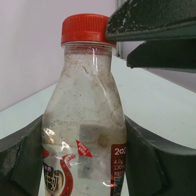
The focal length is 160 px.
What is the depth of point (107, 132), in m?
0.111
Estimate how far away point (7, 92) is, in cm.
68.2
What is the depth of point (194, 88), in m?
0.687
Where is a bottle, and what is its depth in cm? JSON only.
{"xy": [84, 118], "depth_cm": 11.0}
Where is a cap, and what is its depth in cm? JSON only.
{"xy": [86, 28], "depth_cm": 10.9}
